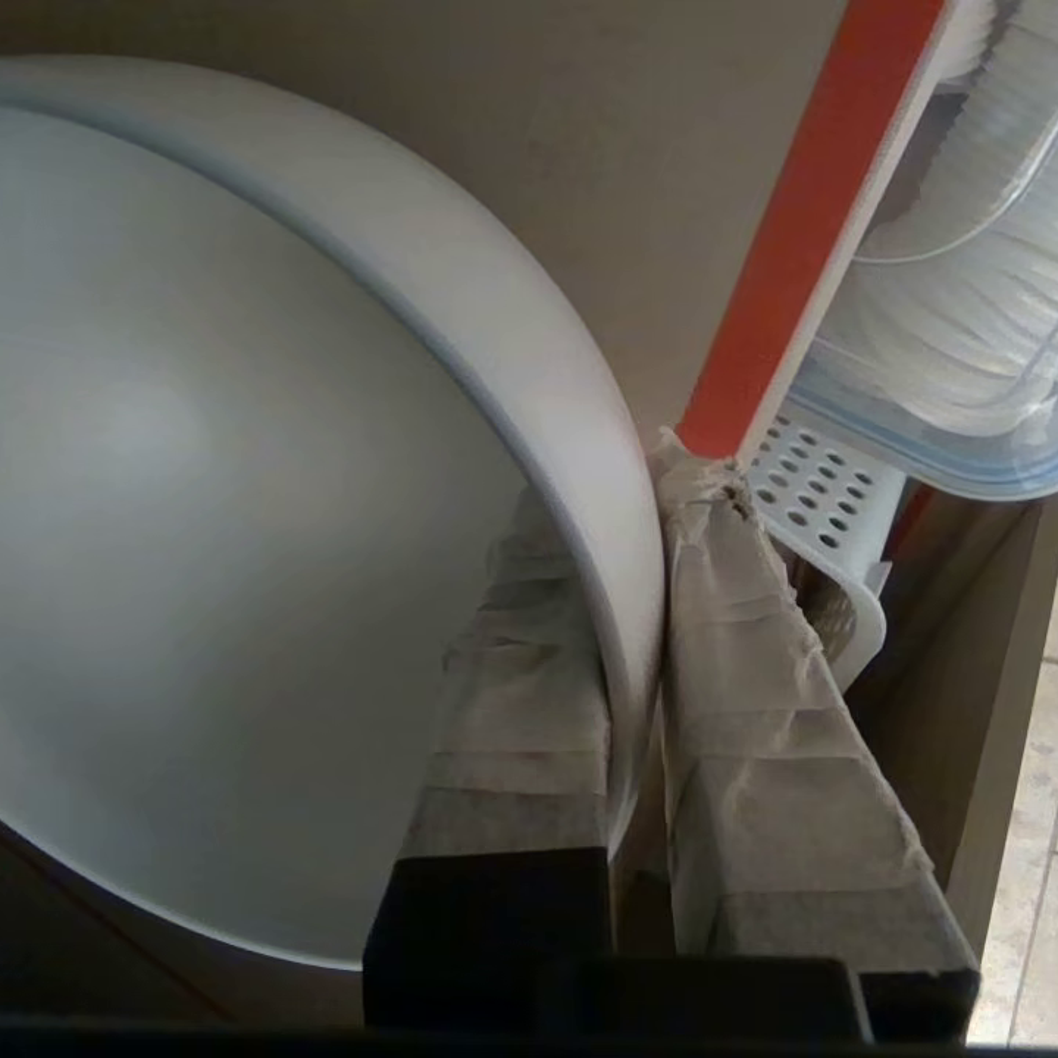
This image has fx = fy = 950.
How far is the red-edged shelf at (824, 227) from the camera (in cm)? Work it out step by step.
True size ~ 1.2 cm
Endpoints: (767, 204), (858, 241)
Size in pixels = sqrt((858 - 767)**2 + (241 - 204)**2) = 98 px
Depth = focal length * true size / size in pixels = 950 * 1.2 / 98 = 11.6 cm
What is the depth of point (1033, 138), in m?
0.277
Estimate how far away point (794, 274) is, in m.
0.118
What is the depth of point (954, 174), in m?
0.292
